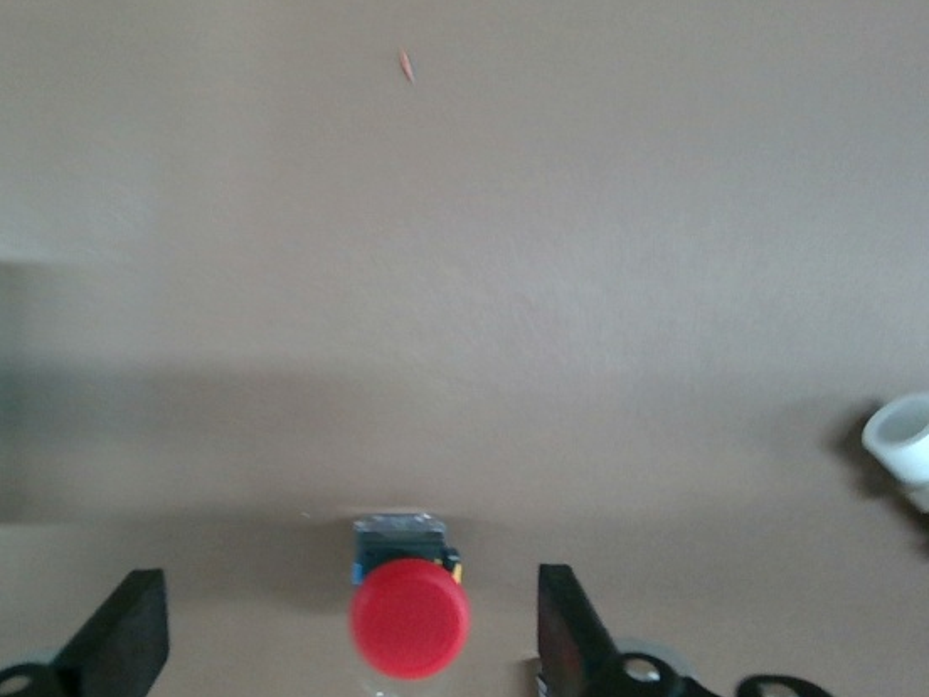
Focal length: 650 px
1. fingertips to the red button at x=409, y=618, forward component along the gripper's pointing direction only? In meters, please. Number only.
0.05
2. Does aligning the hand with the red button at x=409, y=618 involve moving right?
yes
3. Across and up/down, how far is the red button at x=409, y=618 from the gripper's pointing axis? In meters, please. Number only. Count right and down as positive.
(0.01, 0.03)
